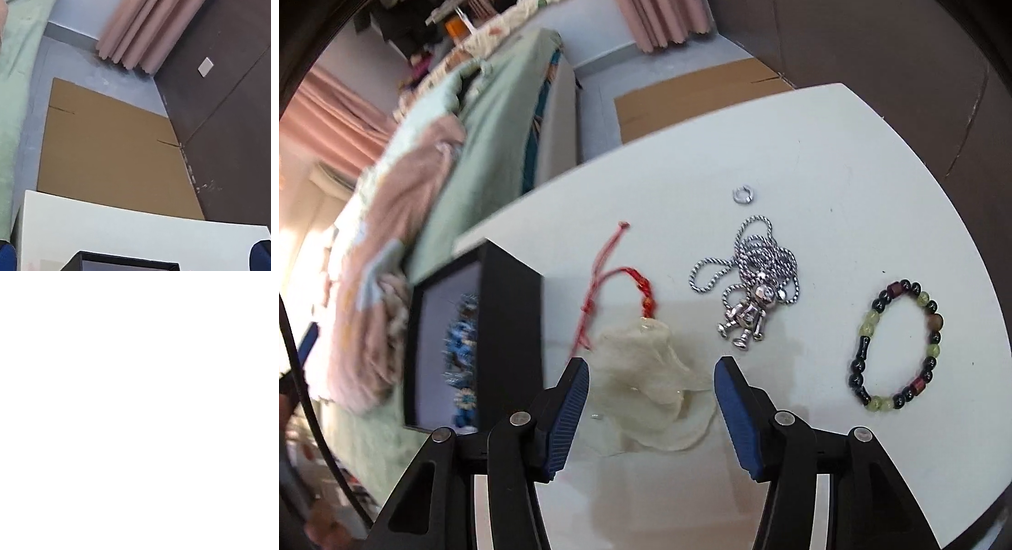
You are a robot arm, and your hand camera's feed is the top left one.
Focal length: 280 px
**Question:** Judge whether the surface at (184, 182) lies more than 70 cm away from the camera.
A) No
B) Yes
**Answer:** B

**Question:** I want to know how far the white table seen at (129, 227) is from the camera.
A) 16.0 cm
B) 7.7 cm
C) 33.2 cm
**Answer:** C

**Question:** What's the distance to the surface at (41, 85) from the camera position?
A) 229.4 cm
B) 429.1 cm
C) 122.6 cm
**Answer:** C

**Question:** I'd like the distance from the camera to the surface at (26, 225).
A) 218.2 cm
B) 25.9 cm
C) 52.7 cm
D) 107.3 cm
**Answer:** B

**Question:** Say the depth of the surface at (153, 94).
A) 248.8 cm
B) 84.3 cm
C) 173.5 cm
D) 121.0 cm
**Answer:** C

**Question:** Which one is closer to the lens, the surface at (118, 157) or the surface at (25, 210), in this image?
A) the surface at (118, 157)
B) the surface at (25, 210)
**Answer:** B

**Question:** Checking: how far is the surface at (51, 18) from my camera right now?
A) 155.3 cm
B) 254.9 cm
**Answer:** A

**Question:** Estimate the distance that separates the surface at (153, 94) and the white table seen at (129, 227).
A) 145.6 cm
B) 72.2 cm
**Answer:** A

